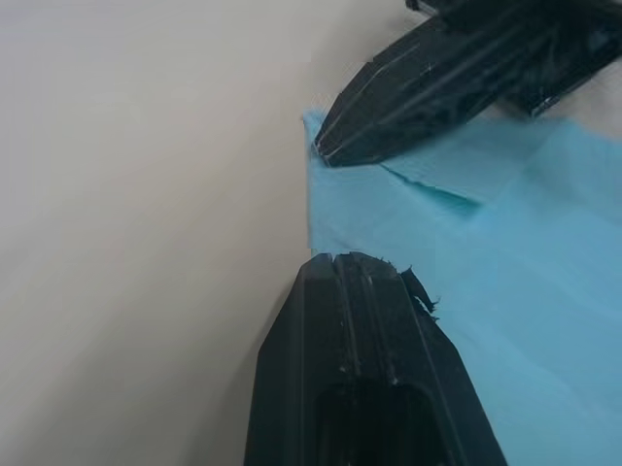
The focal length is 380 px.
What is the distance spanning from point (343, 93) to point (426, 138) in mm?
29

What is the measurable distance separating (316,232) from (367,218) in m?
0.01

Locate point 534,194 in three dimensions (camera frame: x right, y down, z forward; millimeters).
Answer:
(67, -11, 114)

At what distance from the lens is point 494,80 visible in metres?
0.11

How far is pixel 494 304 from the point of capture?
0.10 metres

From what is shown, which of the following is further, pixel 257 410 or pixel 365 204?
pixel 365 204

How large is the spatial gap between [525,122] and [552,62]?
0.02 metres

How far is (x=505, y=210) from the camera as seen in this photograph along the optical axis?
0.362ft

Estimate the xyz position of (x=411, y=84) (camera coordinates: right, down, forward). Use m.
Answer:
(0.028, -0.041, 0.106)

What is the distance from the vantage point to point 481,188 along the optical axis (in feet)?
0.37

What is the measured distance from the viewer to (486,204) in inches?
4.35

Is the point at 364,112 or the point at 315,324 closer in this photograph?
the point at 315,324

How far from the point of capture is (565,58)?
11.4 centimetres

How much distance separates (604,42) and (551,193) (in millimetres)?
48

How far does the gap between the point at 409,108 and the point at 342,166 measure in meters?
0.03

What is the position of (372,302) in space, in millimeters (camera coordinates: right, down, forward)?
(11, 12, 67)

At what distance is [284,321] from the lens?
0.07m

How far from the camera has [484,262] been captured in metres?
0.10

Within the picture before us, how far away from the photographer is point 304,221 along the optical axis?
4.18 inches

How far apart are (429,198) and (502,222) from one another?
0.072ft
